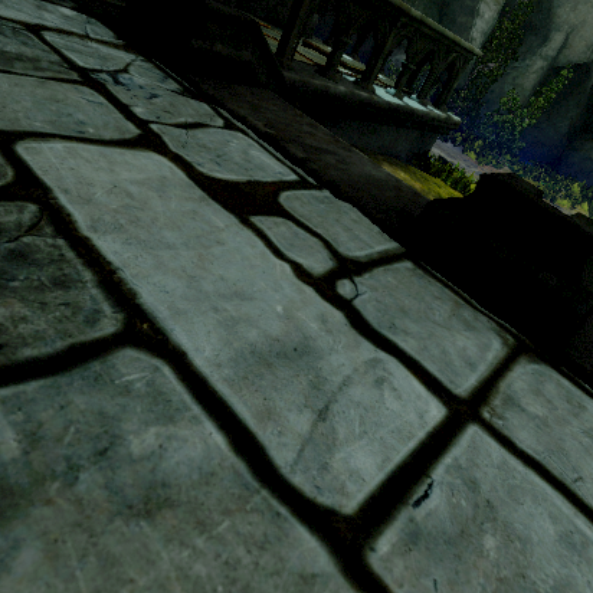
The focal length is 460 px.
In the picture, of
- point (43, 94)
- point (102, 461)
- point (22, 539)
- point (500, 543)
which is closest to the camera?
point (22, 539)

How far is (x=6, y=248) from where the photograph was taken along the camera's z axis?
1.01 m

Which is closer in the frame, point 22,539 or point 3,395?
point 22,539

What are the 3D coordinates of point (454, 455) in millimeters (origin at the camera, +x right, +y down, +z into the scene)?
(352, 349, 1021)

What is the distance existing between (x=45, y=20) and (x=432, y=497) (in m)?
2.88

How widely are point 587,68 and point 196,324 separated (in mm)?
17616

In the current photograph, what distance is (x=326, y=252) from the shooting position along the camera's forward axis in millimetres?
1561

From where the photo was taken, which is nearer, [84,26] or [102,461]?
[102,461]

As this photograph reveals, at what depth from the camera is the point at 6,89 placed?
5.28 feet

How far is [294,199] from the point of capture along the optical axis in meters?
1.81

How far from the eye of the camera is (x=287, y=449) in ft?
2.88

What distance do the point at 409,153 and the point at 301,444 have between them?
21.0 feet

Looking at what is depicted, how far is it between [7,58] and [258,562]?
203cm

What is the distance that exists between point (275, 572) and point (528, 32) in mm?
17772

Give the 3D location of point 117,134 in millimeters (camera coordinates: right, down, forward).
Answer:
(-636, -585, 1663)

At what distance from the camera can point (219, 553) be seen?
27.1 inches

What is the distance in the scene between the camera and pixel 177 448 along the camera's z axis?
79 cm

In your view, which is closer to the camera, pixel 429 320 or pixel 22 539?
pixel 22 539

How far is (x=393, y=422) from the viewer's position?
1044 millimetres

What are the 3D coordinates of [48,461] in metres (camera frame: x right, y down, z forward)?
(-0.35, 0.23, 0.71)

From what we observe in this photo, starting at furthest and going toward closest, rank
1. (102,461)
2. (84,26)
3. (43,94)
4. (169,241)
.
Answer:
1. (84,26)
2. (43,94)
3. (169,241)
4. (102,461)

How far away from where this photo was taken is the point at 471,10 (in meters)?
13.0

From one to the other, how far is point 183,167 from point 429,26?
462 cm
